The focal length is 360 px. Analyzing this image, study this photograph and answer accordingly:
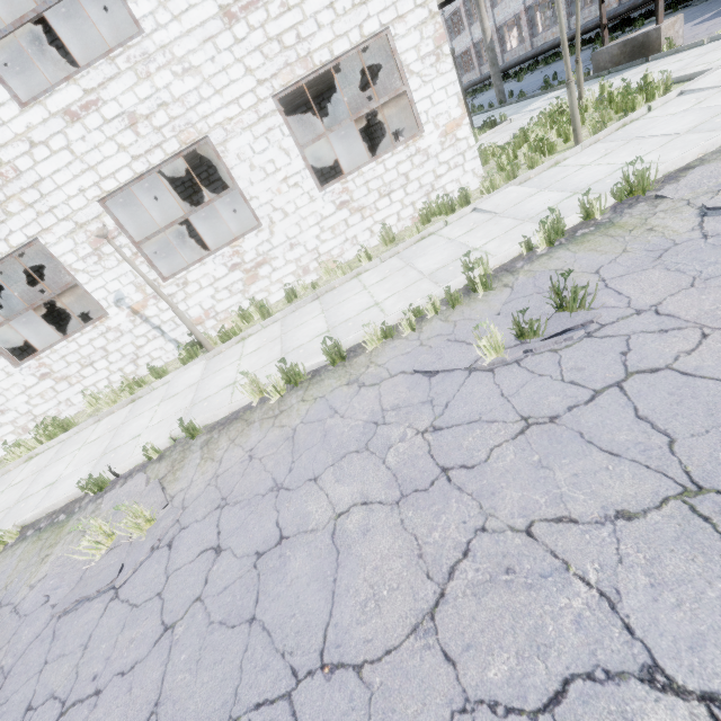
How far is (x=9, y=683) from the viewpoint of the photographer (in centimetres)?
345

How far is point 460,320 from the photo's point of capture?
190 inches

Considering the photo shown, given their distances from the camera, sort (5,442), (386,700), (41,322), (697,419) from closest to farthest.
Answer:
(386,700) → (697,419) → (5,442) → (41,322)

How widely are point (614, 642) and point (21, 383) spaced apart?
41.9ft

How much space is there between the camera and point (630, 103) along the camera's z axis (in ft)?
27.6

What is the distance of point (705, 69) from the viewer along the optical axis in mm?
8000

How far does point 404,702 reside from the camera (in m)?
2.00

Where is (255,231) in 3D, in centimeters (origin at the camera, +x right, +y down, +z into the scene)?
(-261, -319, 892)

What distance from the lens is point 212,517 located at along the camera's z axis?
398 cm

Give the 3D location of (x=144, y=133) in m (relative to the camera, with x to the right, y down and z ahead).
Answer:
(-4.58, -4.82, 7.66)

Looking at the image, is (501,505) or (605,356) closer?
(501,505)

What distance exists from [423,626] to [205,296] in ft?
29.6

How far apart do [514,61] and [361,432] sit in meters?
39.0

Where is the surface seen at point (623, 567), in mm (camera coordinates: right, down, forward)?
(1479, 1163, 2027)

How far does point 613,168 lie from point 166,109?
8.85 m

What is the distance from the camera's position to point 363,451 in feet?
12.2

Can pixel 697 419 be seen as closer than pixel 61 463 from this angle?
Yes

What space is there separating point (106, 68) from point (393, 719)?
10616 mm

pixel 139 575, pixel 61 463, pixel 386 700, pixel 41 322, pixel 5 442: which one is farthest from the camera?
pixel 41 322

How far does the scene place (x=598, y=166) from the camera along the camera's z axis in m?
6.83

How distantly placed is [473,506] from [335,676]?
141cm

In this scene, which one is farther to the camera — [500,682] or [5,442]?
[5,442]

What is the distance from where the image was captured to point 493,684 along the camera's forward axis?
74.6 inches
